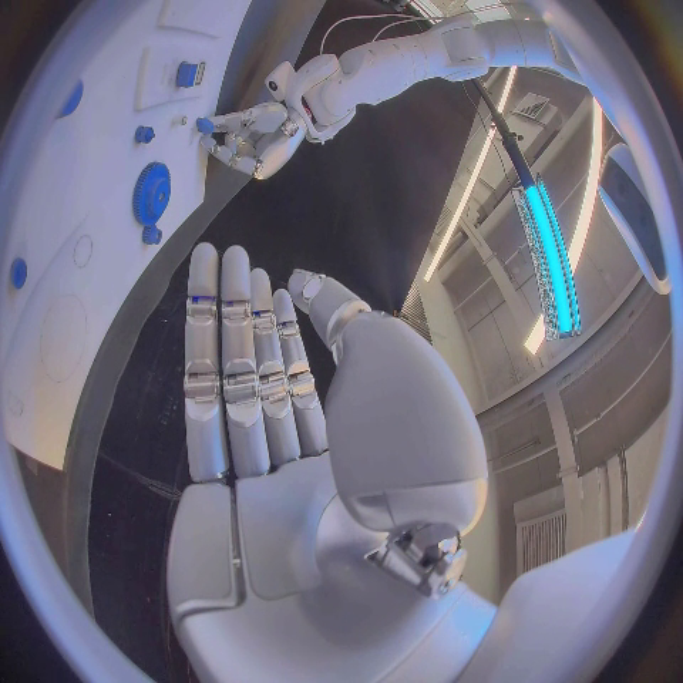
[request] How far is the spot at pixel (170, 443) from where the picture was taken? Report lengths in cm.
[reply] 36.7 cm.
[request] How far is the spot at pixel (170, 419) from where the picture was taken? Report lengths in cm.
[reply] 38.6 cm.
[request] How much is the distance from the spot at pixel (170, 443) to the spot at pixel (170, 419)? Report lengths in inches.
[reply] 2.1 in.
